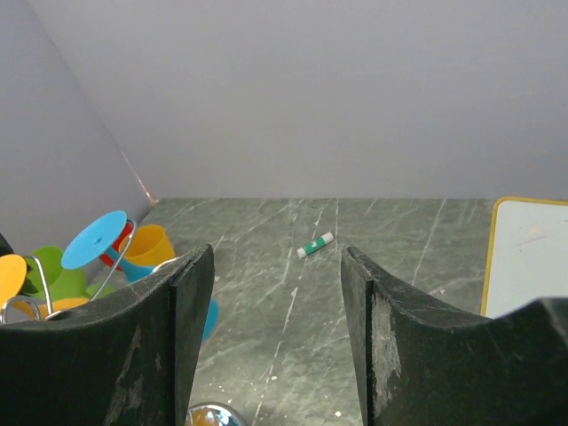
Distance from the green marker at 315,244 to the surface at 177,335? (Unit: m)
0.632 m
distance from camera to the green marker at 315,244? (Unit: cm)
72.5 cm
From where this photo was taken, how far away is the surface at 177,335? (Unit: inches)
3.9 in
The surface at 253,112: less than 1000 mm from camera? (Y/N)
Y
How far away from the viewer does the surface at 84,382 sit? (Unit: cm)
5.8 cm
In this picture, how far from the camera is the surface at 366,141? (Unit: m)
0.732 m
